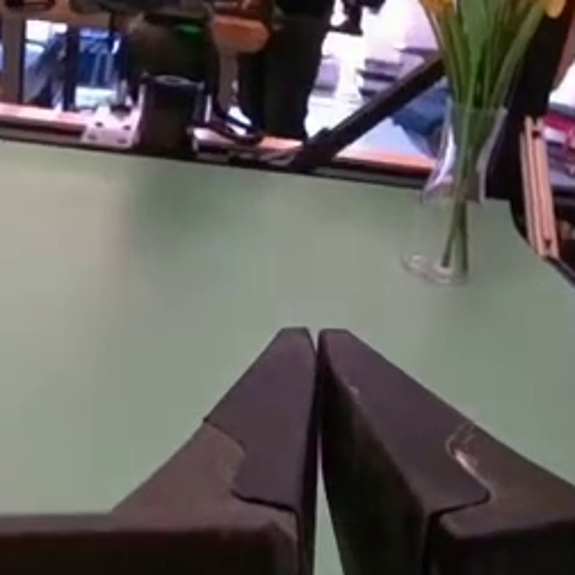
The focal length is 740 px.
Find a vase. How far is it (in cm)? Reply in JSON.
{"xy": [439, 256], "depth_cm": 60.7}
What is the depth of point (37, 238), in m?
0.559
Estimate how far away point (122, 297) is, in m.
0.497
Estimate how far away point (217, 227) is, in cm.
63.0
